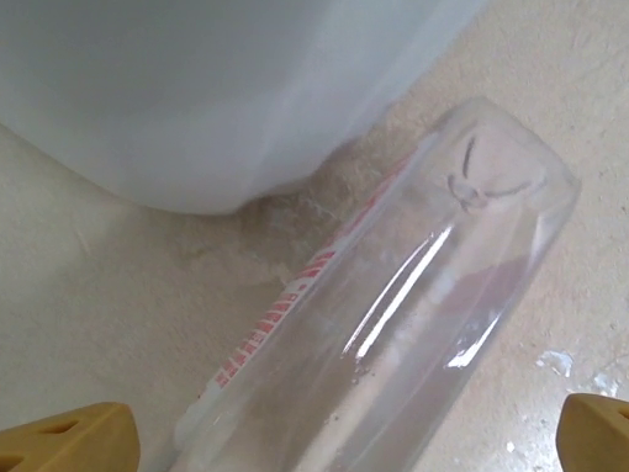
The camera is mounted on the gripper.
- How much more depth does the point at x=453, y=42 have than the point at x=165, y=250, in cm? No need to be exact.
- 4 cm
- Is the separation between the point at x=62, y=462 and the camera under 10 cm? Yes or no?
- yes
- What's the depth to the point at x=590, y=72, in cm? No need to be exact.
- 20 cm
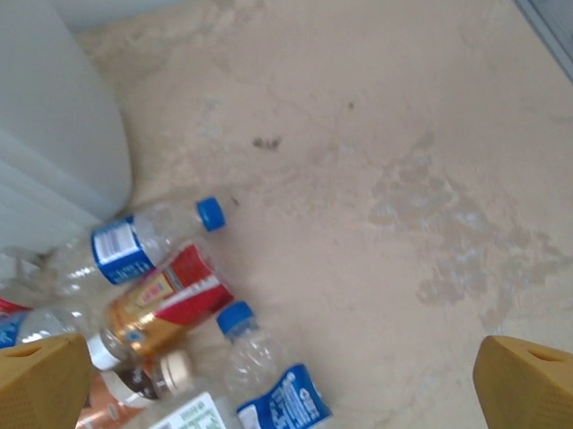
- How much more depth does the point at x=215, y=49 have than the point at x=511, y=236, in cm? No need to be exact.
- 14 cm
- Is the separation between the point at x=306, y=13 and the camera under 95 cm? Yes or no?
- yes
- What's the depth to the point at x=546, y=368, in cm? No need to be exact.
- 7 cm
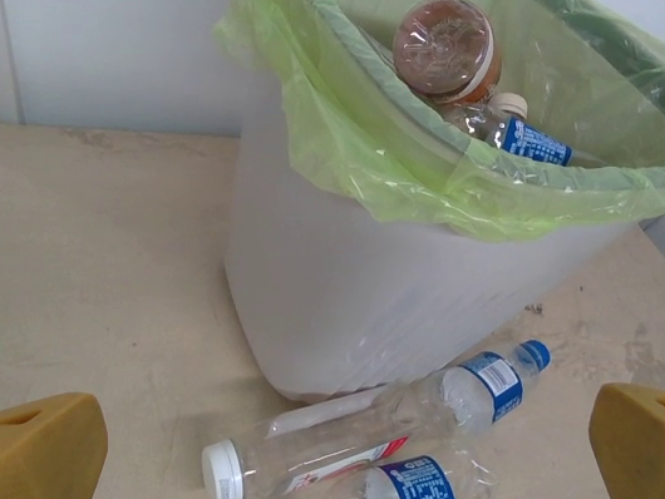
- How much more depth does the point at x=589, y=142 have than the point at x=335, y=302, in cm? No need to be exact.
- 6 cm
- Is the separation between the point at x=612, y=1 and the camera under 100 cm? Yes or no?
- yes
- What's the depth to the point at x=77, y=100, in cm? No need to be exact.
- 52 cm
